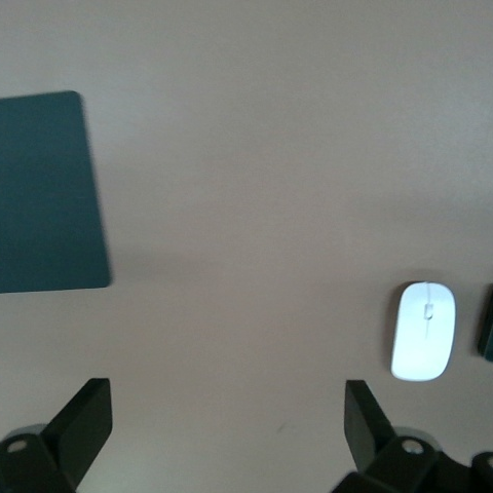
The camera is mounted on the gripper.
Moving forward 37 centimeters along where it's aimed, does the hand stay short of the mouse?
nope
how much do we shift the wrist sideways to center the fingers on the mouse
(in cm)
right: 19 centimeters
